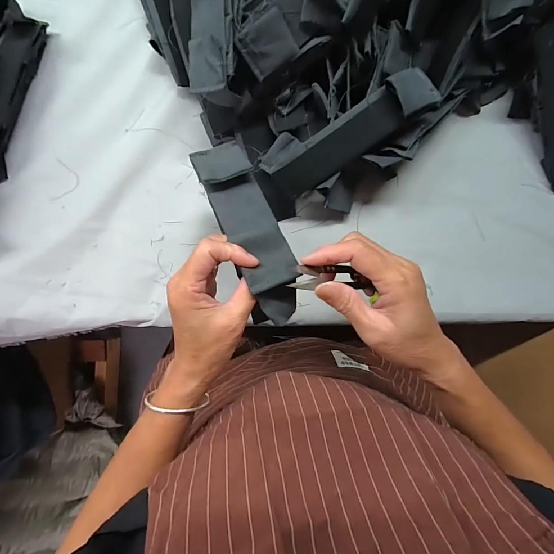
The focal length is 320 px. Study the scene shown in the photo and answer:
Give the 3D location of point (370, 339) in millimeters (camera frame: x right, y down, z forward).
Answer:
(69, 46, 234)

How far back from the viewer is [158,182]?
0.41 metres

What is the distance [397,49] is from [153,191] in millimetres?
327

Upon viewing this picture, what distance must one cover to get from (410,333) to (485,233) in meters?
0.28

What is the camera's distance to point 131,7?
415mm

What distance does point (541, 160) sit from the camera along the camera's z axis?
41.3 cm

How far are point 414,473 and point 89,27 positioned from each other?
23.76 inches

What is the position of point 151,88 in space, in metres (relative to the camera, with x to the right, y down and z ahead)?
(-0.164, -0.247, 0.417)

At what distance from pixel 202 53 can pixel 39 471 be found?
1294mm

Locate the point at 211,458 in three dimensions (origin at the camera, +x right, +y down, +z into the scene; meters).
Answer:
(-0.043, 0.120, 0.213)

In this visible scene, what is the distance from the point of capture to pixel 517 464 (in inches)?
10.35

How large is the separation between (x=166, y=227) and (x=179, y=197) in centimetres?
4.2

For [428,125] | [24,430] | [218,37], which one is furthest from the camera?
[24,430]

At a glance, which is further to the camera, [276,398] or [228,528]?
[276,398]

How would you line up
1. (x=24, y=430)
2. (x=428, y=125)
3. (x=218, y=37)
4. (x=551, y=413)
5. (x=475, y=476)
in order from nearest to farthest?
(x=475, y=476), (x=218, y=37), (x=428, y=125), (x=551, y=413), (x=24, y=430)

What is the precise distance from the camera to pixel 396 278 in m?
0.22

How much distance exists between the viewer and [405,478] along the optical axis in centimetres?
19.9

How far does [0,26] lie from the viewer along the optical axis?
399mm

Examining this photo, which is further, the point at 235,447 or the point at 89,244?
the point at 89,244

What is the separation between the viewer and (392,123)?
1.111ft

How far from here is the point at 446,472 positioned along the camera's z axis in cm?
20.9

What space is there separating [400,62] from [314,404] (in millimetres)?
363

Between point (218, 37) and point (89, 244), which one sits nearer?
point (218, 37)
